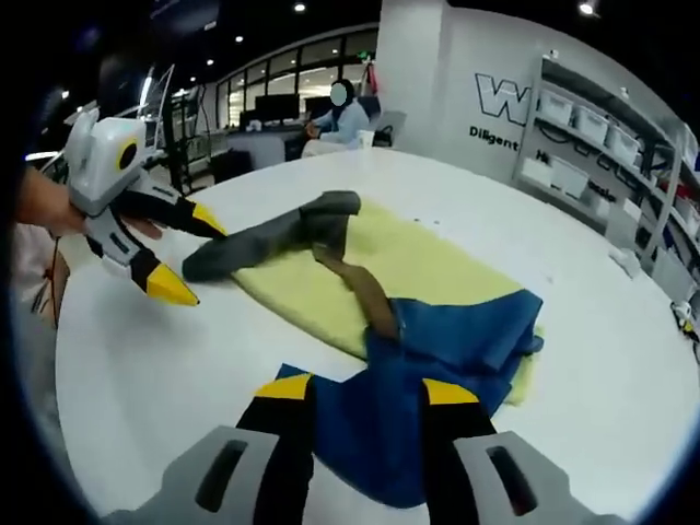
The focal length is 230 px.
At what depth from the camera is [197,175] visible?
3068 mm

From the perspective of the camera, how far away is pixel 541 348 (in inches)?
6.24

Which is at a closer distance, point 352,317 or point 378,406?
point 378,406

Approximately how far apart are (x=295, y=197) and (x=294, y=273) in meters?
0.23

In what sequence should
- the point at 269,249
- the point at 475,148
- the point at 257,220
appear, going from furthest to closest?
the point at 475,148, the point at 257,220, the point at 269,249

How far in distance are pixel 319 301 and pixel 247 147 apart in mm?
2479

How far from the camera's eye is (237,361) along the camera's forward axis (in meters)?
0.15

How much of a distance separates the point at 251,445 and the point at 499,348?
0.518 ft

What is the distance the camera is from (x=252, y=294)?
7.98 inches

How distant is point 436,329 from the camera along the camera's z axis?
0.16 meters

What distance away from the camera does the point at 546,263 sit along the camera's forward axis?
0.973 ft

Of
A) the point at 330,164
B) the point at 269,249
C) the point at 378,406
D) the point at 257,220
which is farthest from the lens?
the point at 330,164

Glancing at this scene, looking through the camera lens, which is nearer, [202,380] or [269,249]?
[202,380]

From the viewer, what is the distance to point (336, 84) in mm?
1494

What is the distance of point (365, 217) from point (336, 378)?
195mm

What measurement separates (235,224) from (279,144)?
1.85 m

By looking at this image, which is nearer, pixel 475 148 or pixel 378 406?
pixel 378 406

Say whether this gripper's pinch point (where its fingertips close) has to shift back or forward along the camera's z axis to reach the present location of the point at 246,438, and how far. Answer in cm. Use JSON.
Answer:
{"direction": "back", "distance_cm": 7.6}

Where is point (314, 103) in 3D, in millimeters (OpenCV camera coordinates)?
(-760, -2656, 2846)

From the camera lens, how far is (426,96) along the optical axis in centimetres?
172.5

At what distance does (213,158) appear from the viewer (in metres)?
1.91

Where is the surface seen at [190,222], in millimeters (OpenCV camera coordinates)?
(-168, -49, 176)

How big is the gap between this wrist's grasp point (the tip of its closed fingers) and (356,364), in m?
0.04

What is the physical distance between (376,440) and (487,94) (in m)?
2.67

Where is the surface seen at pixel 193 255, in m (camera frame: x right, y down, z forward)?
(-0.202, -0.021, 0.221)

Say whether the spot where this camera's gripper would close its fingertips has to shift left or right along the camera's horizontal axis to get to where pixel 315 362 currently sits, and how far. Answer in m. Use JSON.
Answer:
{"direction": "left", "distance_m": 0.046}

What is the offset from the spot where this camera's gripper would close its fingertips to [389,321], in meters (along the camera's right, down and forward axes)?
(0.009, -0.019, 0.045)
